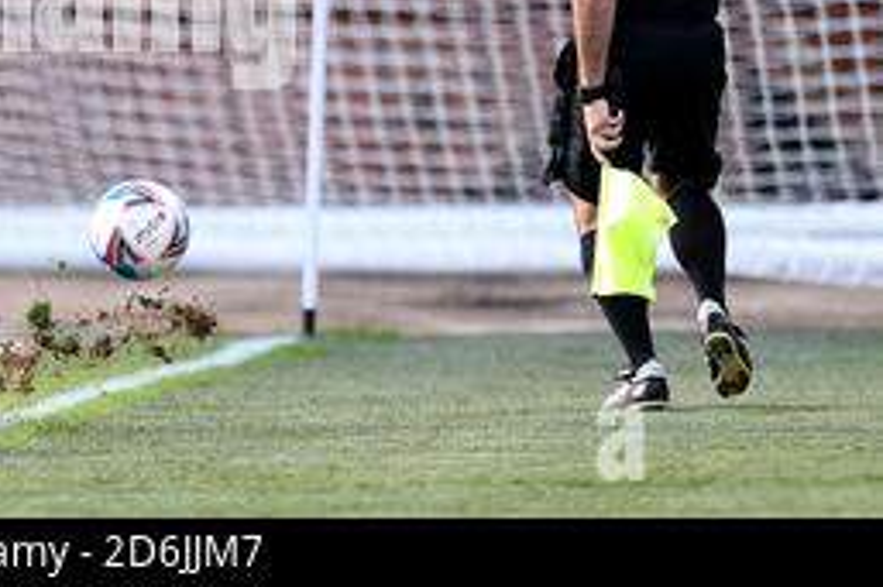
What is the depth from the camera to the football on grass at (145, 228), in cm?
1962.5
